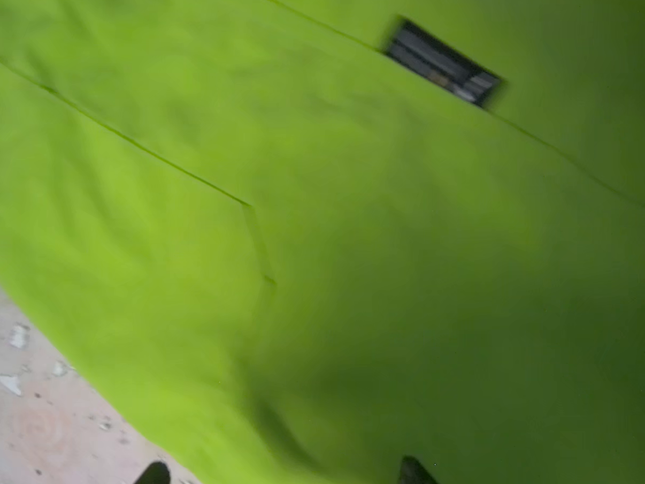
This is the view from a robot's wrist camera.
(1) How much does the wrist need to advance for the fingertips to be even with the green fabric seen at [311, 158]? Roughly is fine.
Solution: 6cm.
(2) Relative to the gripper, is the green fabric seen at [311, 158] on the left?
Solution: Nope
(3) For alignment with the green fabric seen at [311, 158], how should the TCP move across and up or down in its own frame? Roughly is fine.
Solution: Right by 1cm, up by 6cm.
